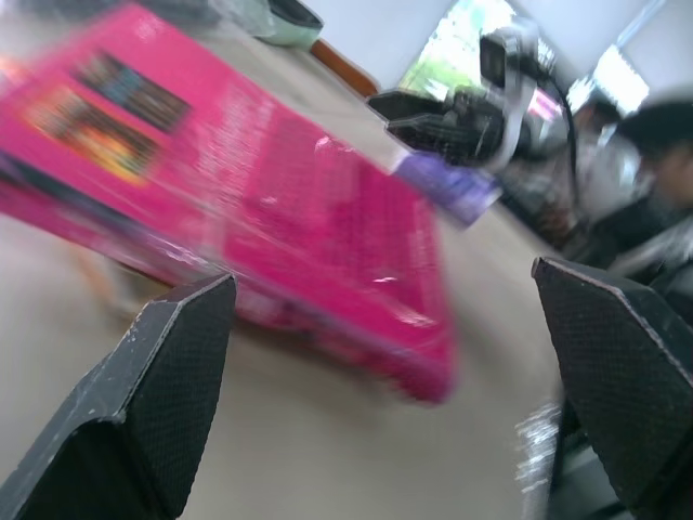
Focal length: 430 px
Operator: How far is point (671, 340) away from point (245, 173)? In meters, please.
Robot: 0.181
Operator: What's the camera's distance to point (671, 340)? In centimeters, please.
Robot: 6.1
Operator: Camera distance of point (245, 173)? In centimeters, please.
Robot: 20.6
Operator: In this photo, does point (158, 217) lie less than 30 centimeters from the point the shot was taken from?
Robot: yes
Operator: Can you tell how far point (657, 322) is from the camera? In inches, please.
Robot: 2.5
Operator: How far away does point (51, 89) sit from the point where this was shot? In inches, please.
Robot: 6.3
